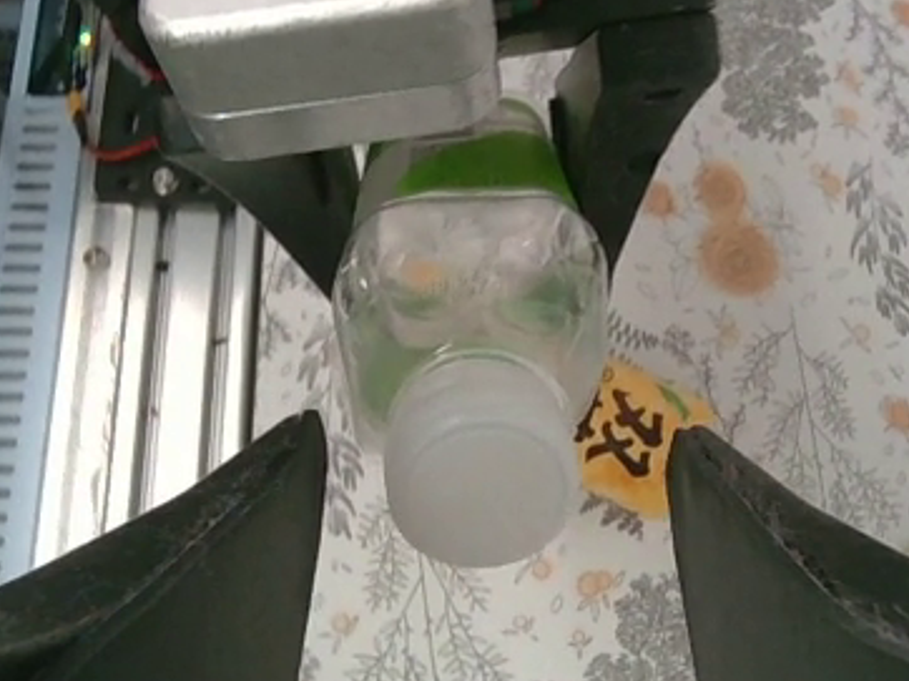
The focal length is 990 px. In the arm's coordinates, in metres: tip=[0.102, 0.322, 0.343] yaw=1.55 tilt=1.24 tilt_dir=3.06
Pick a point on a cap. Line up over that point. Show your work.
Cap: pixel (480, 476)
Where the gripper would land: (495, 444)
Error right in the picture ≈ -0.002 m
Error up in the picture ≈ -0.005 m
Picture right, in the arm's axes = (cos(yaw), sin(yaw)) = (cos(1.55), sin(1.55)) = (0.021, 1.000)
Picture up, in the arm's axes = (-sin(yaw), cos(yaw)) = (-1.000, 0.021)
Move = error right * picture right + error up * picture up = -0.002 * (0.021, 1.000) + (-0.005) * (-1.000, 0.021) = (0.005, -0.002) m
Target = tip + move = (0.102, 0.322) + (0.005, -0.002) = (0.107, 0.320) m
Distance to move = sqrt(0.005^2 + (-0.002)^2) = 0.005 m
Lined up before the move (within 0.02 m)? 0.005 < 0.02, so yes
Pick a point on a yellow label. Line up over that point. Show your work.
Yellow label: pixel (634, 435)
Where the gripper would land: (495, 444)
Error right in the picture ≈ 0.103 m
Error up in the picture ≈ 0.071 m
Picture right, in the arm's axes = (cos(yaw), sin(yaw)) = (cos(1.55), sin(1.55)) = (0.021, 1.000)
Picture up, in the arm's axes = (-sin(yaw), cos(yaw)) = (-1.000, 0.021)
Move = error right * picture right + error up * picture up = 0.103 * (0.021, 1.000) + 0.071 * (-1.000, 0.021) = (-0.069, 0.104) m
Target = tip + move = (0.102, 0.322) + (-0.069, 0.104) = (0.033, 0.426) m
Distance to move = sqrt((-0.069)^2 + 0.104^2) = 0.125 m
Lined up before the move (within 0.02 m)? 0.125 >= 0.02, so no
